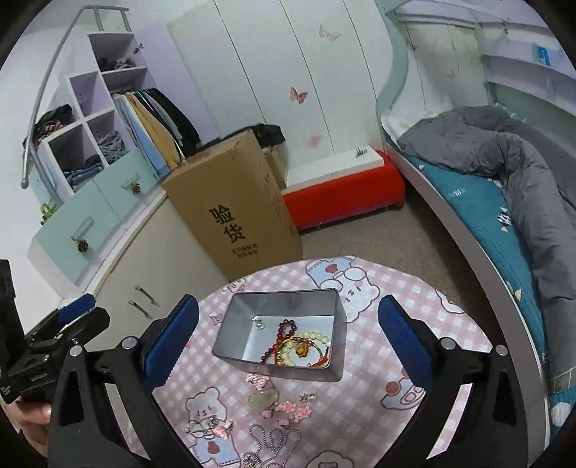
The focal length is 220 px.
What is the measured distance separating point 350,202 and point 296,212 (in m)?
0.34

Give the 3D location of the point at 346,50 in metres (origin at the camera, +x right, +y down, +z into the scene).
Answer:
(0.381, -1.181, 1.023)

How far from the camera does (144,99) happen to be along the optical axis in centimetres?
92.1

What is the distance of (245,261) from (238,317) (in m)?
0.94

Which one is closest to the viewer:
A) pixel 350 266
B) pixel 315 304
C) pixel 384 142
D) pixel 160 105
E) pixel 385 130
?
pixel 315 304

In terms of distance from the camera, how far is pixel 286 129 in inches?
55.65

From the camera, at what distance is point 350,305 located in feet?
0.93

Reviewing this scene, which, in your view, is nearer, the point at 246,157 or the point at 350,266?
the point at 350,266

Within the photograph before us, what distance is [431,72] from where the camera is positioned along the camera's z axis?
100.5 cm

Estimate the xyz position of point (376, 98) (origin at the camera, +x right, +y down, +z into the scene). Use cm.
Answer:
(60.2, -92.8, 121.8)

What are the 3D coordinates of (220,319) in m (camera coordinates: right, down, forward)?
(-0.114, 0.144, 0.348)

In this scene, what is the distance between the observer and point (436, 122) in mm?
999

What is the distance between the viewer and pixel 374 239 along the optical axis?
129.3cm

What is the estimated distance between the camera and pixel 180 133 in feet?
3.85

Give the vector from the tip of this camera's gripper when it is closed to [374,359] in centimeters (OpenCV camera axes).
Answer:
(10.1, 11.0, 8.6)

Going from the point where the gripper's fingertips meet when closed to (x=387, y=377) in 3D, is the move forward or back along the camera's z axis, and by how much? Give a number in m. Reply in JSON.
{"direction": "forward", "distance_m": 0.064}

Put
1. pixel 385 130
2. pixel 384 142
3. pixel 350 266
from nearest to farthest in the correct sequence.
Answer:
pixel 350 266 → pixel 385 130 → pixel 384 142

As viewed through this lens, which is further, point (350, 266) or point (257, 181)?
point (257, 181)

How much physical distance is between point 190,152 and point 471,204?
5.029 feet

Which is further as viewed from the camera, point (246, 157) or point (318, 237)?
point (318, 237)

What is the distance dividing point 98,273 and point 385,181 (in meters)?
1.54

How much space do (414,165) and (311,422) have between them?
1211 mm

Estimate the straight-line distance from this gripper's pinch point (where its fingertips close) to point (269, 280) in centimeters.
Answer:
25.4

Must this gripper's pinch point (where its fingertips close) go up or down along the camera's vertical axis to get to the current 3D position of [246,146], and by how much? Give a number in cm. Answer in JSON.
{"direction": "up", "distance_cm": 42.7}

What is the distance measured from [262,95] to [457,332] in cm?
153.9

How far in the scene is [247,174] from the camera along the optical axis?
35.08 inches

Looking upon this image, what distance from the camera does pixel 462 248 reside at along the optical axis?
0.68 m
